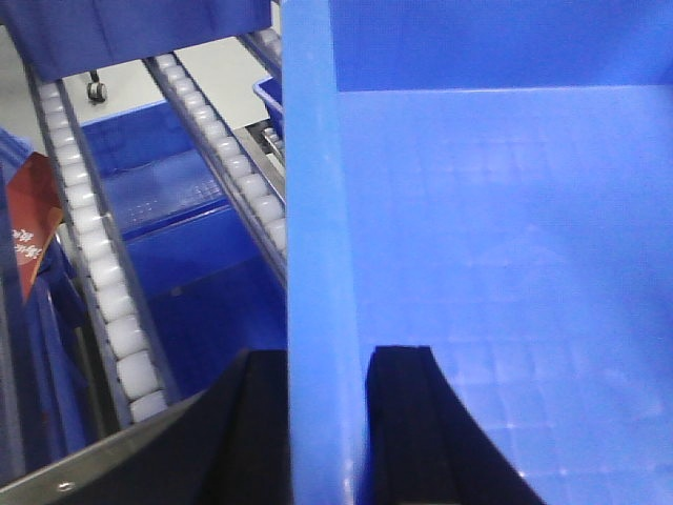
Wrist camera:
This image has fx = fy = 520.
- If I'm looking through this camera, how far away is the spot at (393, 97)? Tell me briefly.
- 34.9 cm from the camera.
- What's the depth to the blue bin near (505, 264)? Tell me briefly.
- About 29.5 cm.
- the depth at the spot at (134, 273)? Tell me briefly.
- Depth: 47.6 cm.
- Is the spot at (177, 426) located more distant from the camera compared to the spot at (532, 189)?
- No
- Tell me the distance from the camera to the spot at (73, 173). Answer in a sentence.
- The spot at (73, 173) sits about 56.5 cm away.
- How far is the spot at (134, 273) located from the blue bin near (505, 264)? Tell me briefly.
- About 33.2 cm.
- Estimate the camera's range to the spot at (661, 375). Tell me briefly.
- 27.2 cm.
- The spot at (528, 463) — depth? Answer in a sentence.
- I'd say 24.5 cm.
